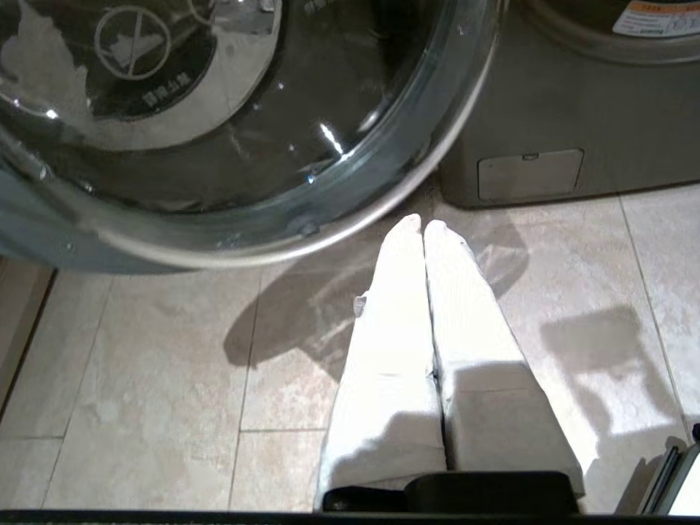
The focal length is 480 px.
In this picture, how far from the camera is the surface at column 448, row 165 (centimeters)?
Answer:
78.7 centimeters.
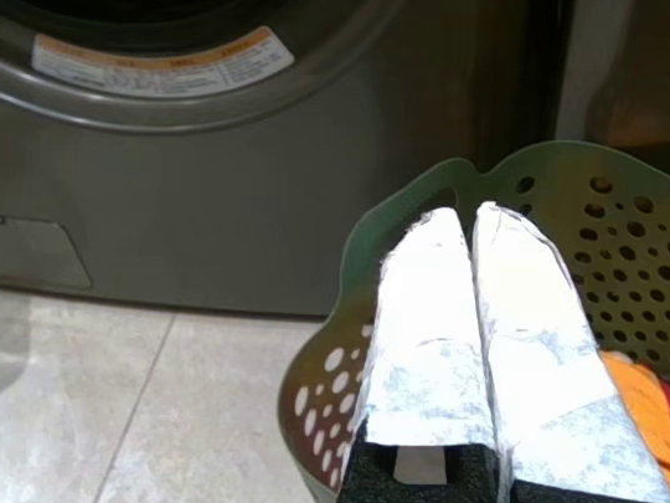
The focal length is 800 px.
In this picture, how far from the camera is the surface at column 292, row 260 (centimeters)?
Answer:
88.2 centimeters.
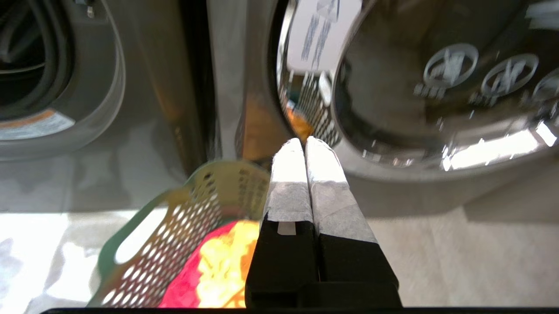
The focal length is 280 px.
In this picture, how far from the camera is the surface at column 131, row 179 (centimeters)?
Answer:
59.9 centimeters.
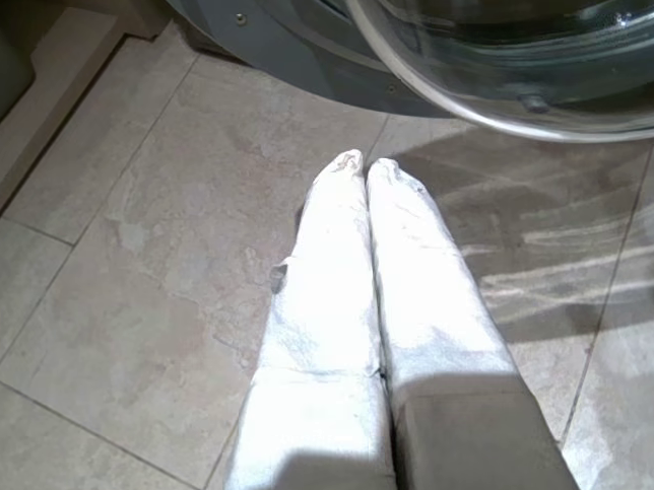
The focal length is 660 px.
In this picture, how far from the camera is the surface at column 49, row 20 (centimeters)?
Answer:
109.6 centimeters.
